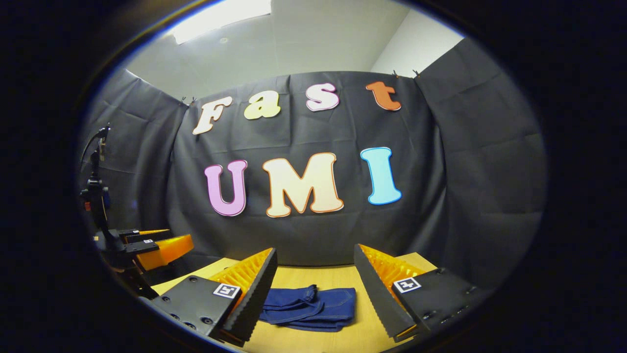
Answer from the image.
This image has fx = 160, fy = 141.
Distance, the surface at column 321, row 244 to the surface at column 439, row 157?
852 millimeters
How much is the distance from the surface at column 285, row 186 to the surface at column 336, row 277?
549 millimeters
Could you estimate how far the surface at column 336, row 277 is from the camera?
577 millimeters
